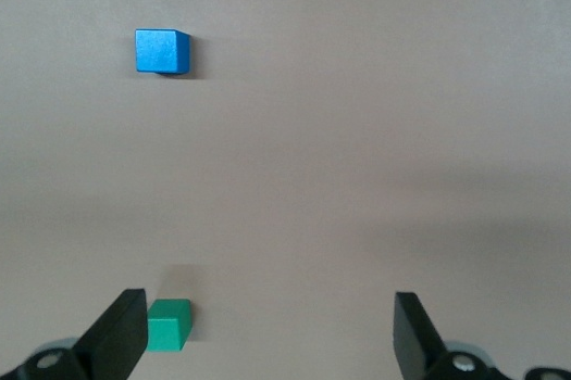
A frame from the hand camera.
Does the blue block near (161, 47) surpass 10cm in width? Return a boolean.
false
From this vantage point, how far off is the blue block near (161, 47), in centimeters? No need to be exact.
48cm
